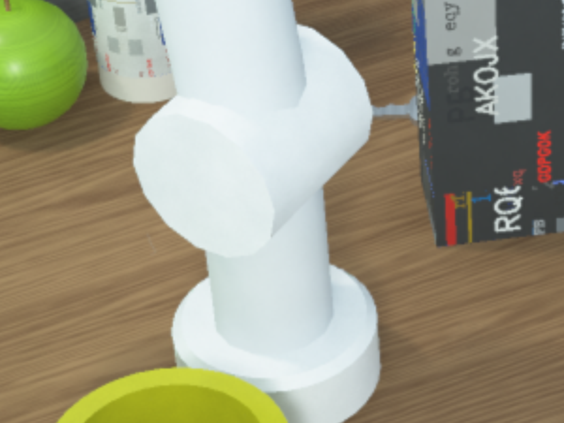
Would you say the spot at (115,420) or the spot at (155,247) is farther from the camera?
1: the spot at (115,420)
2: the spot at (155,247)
2
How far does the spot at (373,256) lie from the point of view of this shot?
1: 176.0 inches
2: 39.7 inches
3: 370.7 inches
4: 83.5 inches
2
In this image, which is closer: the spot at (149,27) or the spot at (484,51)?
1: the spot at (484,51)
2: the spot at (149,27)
1
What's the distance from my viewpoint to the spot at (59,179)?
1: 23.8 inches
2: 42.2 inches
2
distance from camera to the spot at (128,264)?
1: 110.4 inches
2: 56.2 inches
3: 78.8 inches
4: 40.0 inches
4
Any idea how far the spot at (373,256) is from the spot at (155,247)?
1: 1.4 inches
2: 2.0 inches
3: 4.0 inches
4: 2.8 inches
3
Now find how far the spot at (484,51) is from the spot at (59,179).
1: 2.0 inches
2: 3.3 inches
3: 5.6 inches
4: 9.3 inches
4
